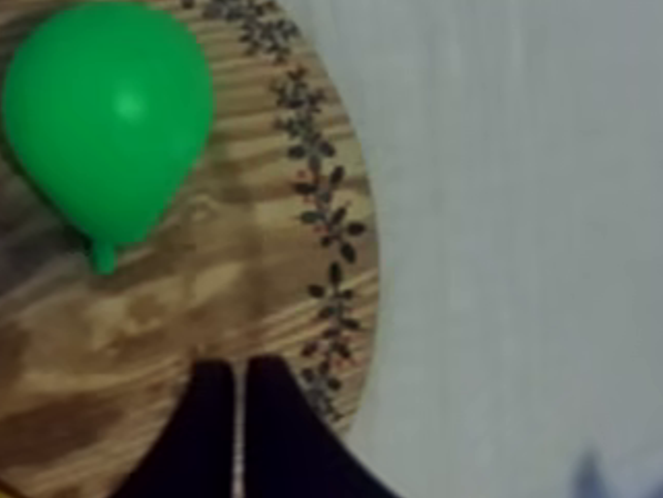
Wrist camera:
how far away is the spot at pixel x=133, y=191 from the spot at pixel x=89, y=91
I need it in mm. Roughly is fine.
around 36 millimetres
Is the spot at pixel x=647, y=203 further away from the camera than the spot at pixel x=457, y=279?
yes
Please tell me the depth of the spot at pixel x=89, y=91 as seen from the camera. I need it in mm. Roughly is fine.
around 232 millimetres
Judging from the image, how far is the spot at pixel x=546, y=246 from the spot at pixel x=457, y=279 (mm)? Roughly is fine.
around 60 millimetres
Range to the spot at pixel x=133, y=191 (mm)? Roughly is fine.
around 251 millimetres
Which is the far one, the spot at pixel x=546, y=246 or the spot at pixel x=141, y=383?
the spot at pixel x=546, y=246
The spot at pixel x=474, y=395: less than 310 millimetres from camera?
no
